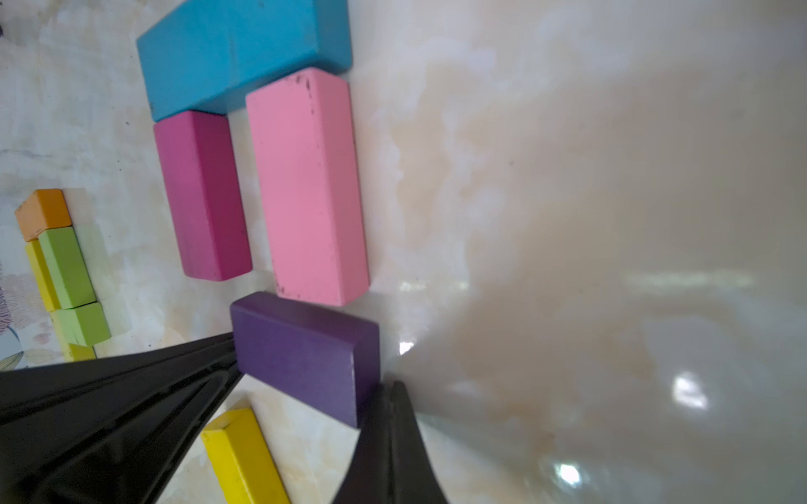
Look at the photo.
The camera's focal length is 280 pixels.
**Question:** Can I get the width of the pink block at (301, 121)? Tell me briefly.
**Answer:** Edge to edge, the pink block at (301, 121) spans 30 millimeters.

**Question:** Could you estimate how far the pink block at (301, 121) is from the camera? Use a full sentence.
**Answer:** The camera's distance to the pink block at (301, 121) comes out to 75 millimeters.

